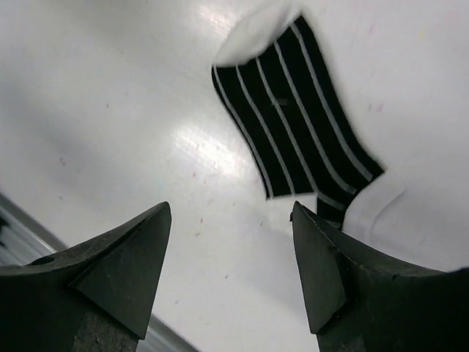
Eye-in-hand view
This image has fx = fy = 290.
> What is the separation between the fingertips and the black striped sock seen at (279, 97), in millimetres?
117 millimetres
